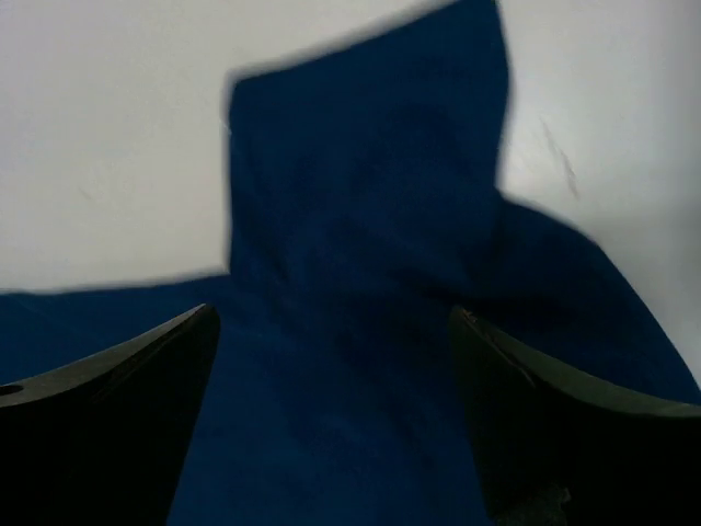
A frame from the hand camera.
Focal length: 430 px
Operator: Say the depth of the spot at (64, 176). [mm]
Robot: 310 mm
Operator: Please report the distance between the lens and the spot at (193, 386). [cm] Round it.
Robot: 13 cm
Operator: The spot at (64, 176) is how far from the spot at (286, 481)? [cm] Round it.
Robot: 27 cm
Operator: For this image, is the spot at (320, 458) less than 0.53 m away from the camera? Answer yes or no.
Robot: yes
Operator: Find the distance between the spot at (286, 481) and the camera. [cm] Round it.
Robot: 28 cm
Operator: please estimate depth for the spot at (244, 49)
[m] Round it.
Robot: 0.25 m
